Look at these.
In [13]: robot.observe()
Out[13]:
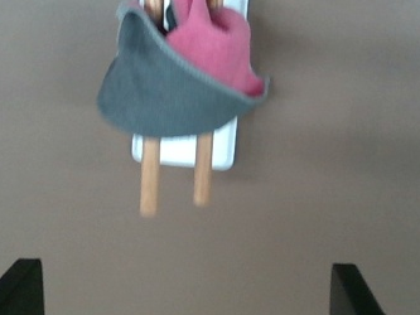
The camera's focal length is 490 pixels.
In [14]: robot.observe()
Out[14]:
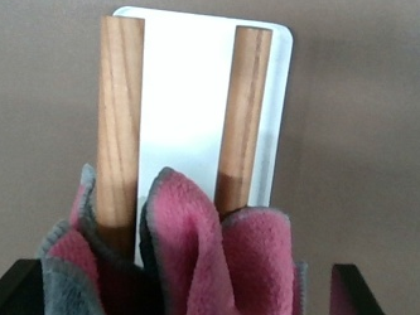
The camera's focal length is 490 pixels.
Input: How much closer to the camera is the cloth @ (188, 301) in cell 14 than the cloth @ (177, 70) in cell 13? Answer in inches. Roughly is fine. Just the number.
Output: 7
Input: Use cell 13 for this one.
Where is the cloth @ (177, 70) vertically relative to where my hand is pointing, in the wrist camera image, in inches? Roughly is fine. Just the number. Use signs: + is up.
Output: 3
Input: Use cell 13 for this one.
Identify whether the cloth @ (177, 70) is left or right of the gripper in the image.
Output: left
